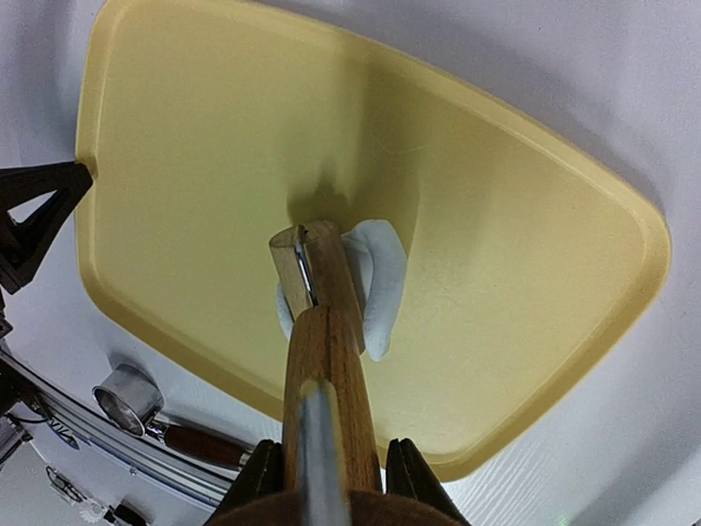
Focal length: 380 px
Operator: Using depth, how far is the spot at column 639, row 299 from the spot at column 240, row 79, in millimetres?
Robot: About 210 mm
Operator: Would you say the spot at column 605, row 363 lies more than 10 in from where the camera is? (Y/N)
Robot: N
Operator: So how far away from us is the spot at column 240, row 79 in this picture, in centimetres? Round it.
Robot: About 15 cm
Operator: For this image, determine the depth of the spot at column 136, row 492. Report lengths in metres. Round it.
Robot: About 0.46 m
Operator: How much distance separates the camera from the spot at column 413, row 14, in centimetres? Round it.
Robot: About 12 cm
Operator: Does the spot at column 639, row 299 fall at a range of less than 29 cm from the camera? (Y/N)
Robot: Y
